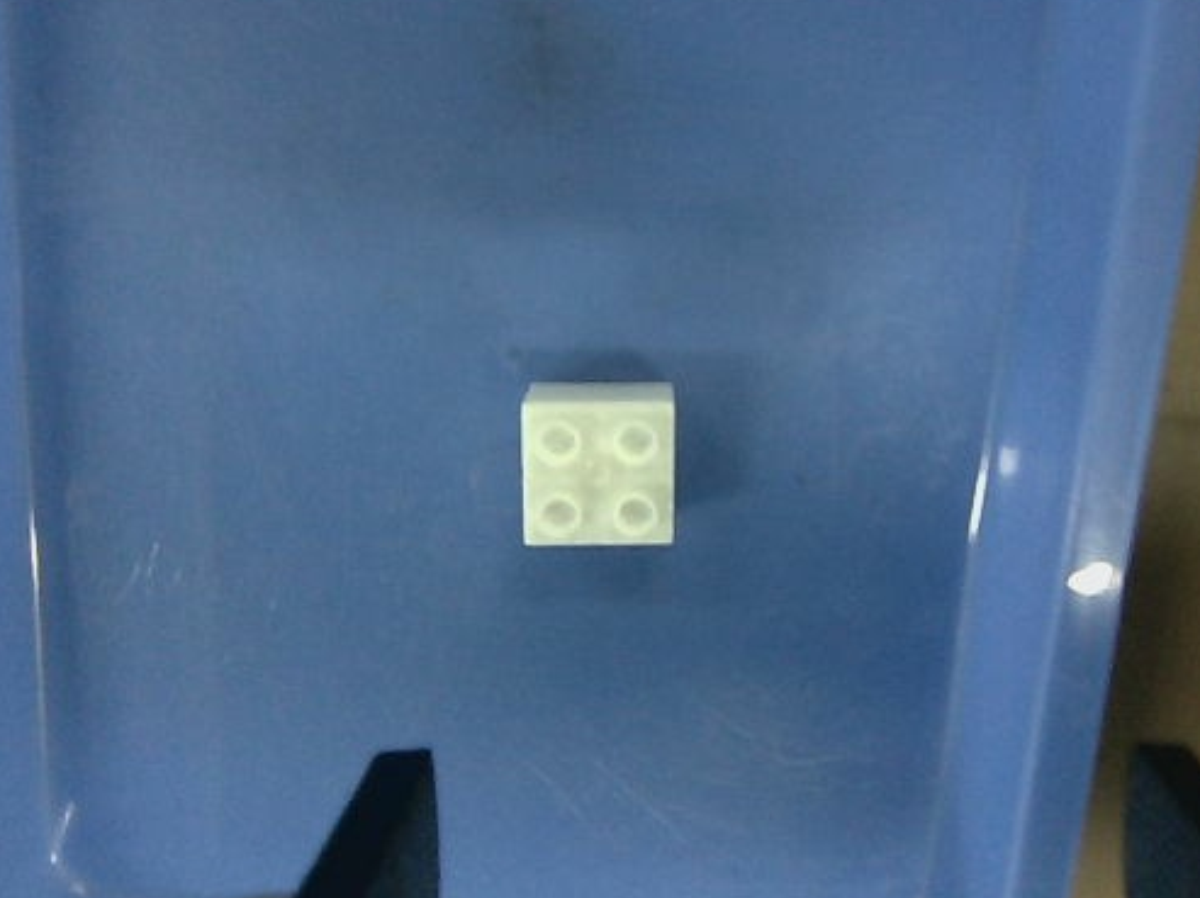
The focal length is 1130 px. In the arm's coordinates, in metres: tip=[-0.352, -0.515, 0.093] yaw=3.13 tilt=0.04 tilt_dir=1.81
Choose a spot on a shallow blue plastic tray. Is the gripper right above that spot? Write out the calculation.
Shallow blue plastic tray: pixel (359, 108)
Where the gripper would land: (747, 524)
Offset right in the image ≈ -0.085 m
Offset up in the image ≈ 0.099 m
Image right, in the arm's axes = (cos(yaw), sin(yaw)) = (cos(3.13), sin(3.13)) = (-1.000, 0.012)
Image up, in the arm's axes = (-sin(yaw), cos(yaw)) = (-0.012, -1.000)
Move = offset right · image right + offset up · image up = -0.085 · (-1.000, 0.012) + 0.099 · (-0.012, -1.000) = (0.084, -0.100) m
New position = tip + move = (-0.352, -0.515) + (0.084, -0.100) = (-0.268, -0.615) m
Distance to move = √(0.084² + (-0.100)²) = 0.131 m
Lined up (within 0.02 m)? 0.131 ≥ 0.02, so no
